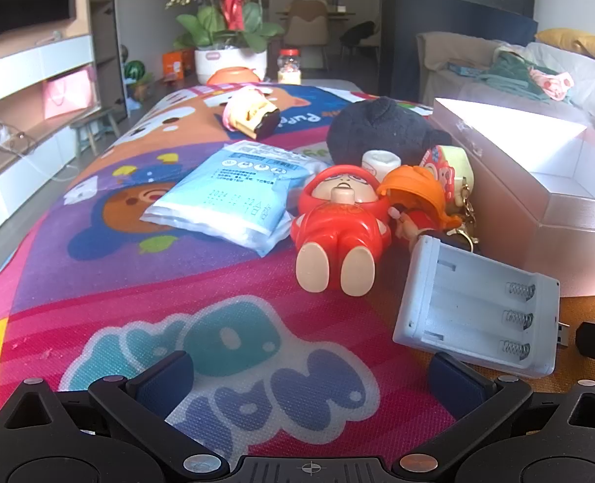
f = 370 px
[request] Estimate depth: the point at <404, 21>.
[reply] 1.768 meters.
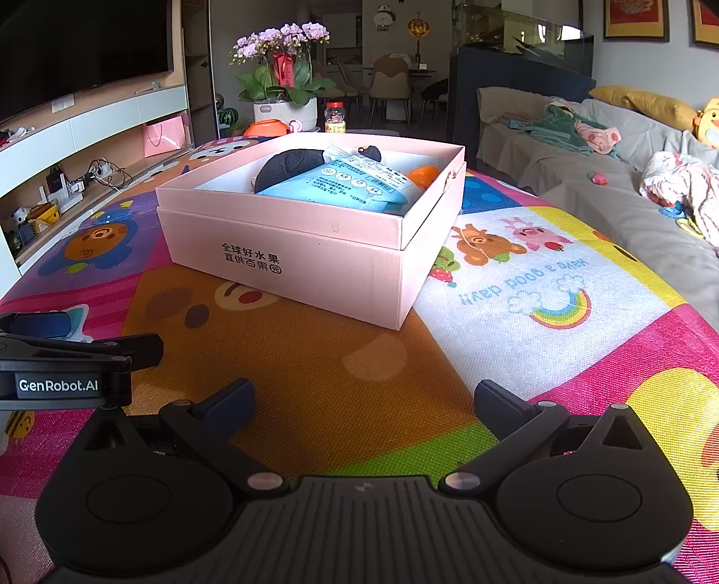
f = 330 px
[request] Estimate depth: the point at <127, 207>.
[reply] 0.327 meters.
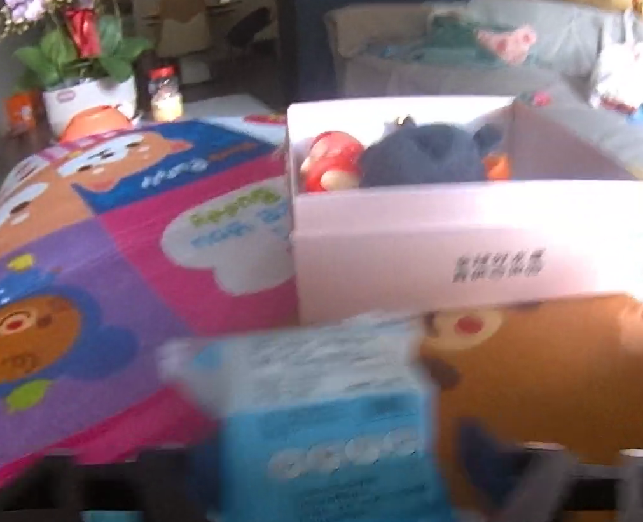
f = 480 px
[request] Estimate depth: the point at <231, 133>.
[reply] 0.486 meters.
